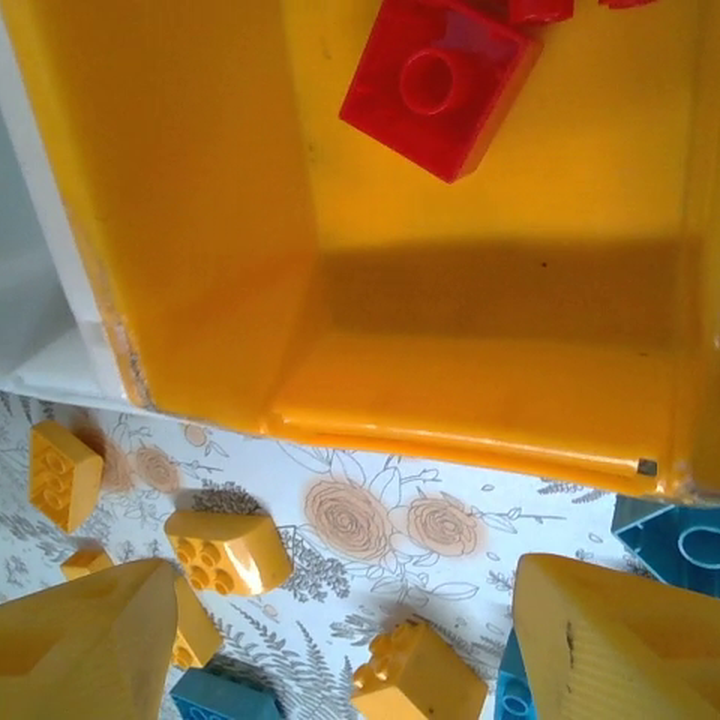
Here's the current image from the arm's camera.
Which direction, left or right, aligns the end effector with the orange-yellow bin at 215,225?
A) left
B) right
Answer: A
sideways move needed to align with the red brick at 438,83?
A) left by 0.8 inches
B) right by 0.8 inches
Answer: B
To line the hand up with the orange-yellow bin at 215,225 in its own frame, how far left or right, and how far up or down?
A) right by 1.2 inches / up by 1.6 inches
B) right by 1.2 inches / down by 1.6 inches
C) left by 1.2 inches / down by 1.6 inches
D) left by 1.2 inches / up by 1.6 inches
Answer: D
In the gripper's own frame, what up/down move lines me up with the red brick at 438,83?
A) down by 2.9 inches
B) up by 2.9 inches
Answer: B
